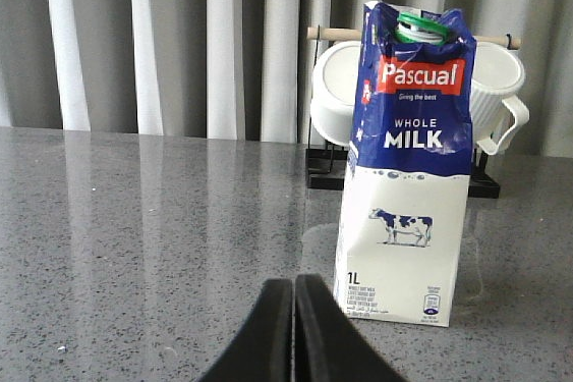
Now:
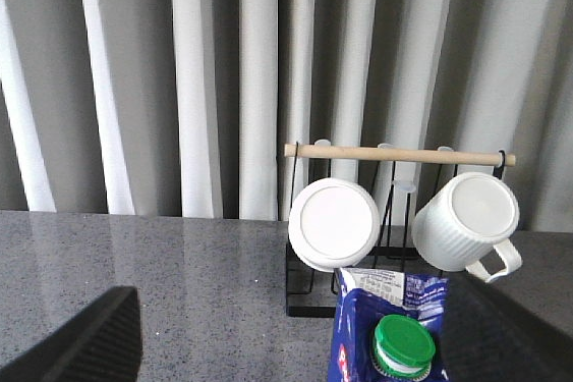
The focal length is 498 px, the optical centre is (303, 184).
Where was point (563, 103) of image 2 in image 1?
[564, 25]
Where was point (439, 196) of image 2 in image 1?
hidden
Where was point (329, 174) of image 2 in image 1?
hidden
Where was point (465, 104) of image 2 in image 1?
[473, 24]
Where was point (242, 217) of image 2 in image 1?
[264, 138]
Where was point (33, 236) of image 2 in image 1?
[68, 142]
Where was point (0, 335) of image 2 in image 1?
[42, 187]
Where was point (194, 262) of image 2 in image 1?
[220, 159]
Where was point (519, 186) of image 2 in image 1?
hidden
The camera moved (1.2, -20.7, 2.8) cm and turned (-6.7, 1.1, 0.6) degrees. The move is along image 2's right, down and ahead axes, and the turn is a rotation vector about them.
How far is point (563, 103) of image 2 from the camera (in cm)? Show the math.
Match in image 1: (564, 25)
Lens distortion: small
Without the rotation = (564, 25) rotated by (6.7, -1.1, -0.6) degrees = (562, -43)
Parallax in y = -43 - 103 = -146 px
Pixels from centre = -43 - 184 = -227 px
Depth = (focal length × move down - pixels from centre × move ahead) / parallax = (498 × (-20.7) - (-227) × 2.8) / (-146) = (-10308.6 - (-635.6)) / (-146) = -9673 / (-146) = 66.3 cm
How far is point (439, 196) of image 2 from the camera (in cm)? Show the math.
Match in image 1: hidden, so can't triangulate
Depth ≈ 50.0 cm
